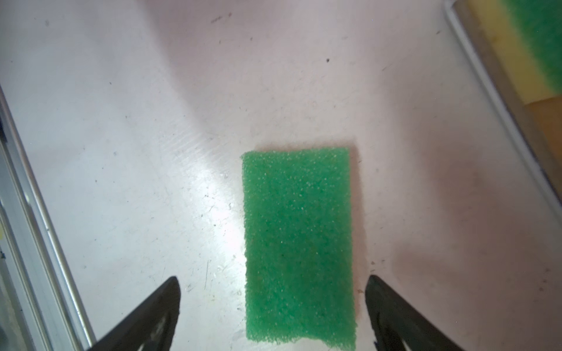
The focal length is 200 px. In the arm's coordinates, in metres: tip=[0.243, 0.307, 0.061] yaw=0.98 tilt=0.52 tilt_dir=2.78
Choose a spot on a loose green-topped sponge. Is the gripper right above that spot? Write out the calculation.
Loose green-topped sponge: at (299, 243)
Where the gripper would land: (281, 253)
Offset right in the picture ≈ 0.013 m
Offset up in the picture ≈ 0.008 m
Picture right, in the arm's axes = (cos(yaw), sin(yaw)) = (cos(0.98), sin(0.98)) = (0.557, 0.830)
Picture up, in the arm's axes = (-sin(yaw), cos(yaw)) = (-0.830, 0.557)
Move = offset right × picture right + offset up × picture up = 0.013 × (0.557, 0.830) + 0.008 × (-0.830, 0.557) = (0.001, 0.015) m
Goal = tip + move = (0.243, 0.307) + (0.001, 0.015) = (0.244, 0.322) m
Length of the move = √(0.001² + 0.015²) = 0.015 m
Lined up (within 0.02 m)? 0.015 < 0.02, so yes
